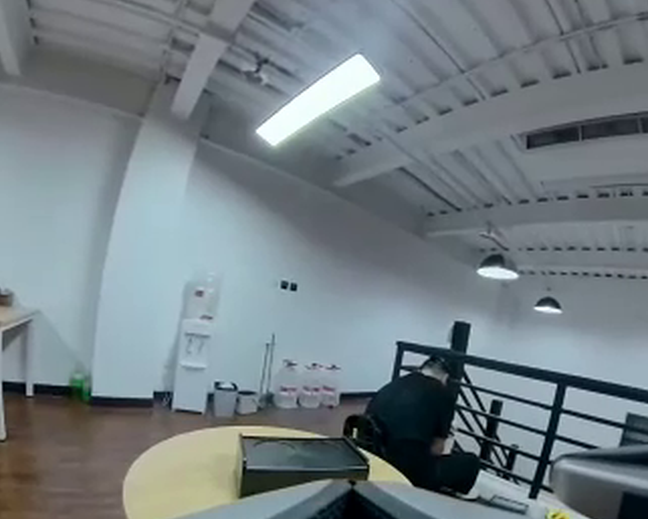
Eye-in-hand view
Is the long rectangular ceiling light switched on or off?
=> The long rectangular ceiling light is switched on.
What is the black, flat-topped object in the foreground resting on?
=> A pale yellow rounded table
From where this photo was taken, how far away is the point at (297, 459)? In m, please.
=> About 0.49 m.
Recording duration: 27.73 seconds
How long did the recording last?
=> The recording lasted 27.73 seconds.
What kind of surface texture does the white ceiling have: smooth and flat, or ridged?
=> Ridged, with beams
